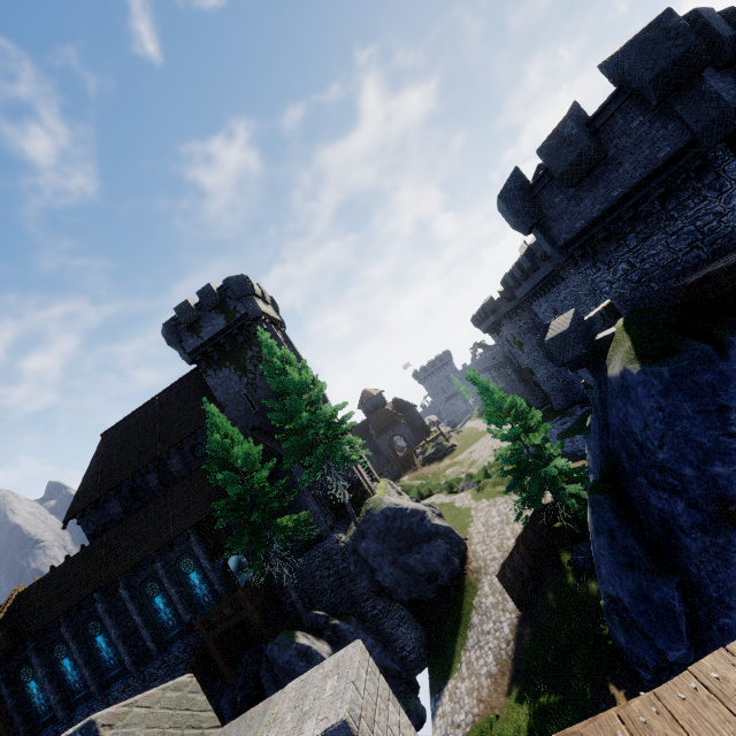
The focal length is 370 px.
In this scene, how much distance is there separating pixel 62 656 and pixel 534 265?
4634cm

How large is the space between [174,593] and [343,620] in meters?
12.0

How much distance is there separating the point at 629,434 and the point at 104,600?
32.9m

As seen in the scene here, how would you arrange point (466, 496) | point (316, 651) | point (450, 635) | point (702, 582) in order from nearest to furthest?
1. point (702, 582)
2. point (316, 651)
3. point (450, 635)
4. point (466, 496)

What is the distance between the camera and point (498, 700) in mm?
15406

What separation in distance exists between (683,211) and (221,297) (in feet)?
90.1

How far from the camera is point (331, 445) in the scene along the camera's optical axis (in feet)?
69.9

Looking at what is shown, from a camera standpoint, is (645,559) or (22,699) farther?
(22,699)

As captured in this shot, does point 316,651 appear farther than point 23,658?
No

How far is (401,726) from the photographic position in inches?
142

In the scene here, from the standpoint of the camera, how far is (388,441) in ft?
214

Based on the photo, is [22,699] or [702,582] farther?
[22,699]

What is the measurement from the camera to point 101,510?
2916 cm

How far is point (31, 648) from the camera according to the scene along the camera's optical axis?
83.2 ft

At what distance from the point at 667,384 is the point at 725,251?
4.48m

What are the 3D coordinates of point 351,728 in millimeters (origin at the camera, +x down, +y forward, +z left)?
(2908, 2969, 135)

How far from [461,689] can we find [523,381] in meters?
43.1

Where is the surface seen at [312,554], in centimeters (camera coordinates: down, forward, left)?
(1207, 2377, 360)

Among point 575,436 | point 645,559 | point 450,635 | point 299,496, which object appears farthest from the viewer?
point 575,436

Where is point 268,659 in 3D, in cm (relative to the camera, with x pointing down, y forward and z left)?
(1768, 2231, 603)

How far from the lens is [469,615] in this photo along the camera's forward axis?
20047mm

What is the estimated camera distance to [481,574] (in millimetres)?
21688

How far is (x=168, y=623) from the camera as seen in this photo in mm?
24875
